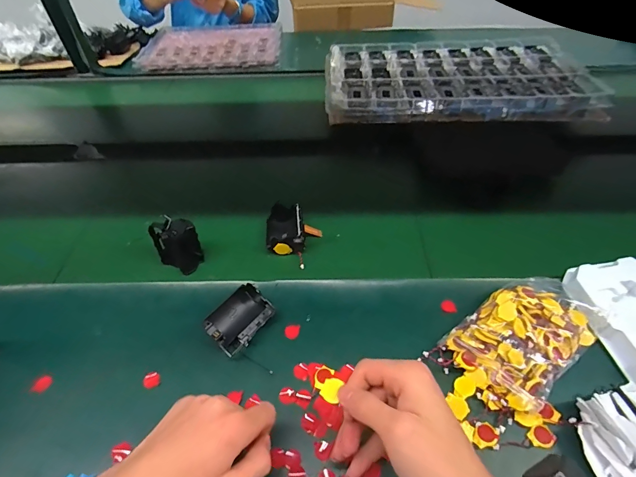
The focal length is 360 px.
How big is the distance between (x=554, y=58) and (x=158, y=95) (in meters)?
0.936

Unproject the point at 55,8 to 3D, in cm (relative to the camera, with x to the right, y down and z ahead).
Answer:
(-57.5, -50.4, 79.4)

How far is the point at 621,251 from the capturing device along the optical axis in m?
0.471

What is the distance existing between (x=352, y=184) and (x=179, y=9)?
41.94 inches

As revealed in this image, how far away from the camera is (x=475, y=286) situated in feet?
1.417

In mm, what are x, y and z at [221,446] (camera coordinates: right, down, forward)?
(-68, 146, 255)

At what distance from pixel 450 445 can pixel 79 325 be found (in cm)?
40.8

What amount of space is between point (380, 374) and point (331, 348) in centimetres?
12.1

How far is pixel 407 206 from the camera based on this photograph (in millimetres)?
624

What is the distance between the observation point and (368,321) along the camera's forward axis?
0.417m

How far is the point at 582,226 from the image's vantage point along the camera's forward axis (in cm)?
52.1

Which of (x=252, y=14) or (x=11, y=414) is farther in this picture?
(x=252, y=14)

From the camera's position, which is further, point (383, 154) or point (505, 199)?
point (383, 154)

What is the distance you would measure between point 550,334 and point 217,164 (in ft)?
1.894

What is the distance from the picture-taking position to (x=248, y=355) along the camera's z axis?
1.318ft

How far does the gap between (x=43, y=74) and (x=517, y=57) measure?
44.64 inches

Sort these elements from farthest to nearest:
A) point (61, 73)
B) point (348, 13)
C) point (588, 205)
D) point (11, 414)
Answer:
1. point (348, 13)
2. point (61, 73)
3. point (588, 205)
4. point (11, 414)

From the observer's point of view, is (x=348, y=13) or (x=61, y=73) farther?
(x=348, y=13)

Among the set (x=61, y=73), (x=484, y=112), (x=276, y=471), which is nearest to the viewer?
(x=276, y=471)

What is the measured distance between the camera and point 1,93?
883mm

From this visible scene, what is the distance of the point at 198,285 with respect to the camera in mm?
438

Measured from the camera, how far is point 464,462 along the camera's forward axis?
0.233 metres

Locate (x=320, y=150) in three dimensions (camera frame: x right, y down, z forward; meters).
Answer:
(0.005, -0.163, 0.675)
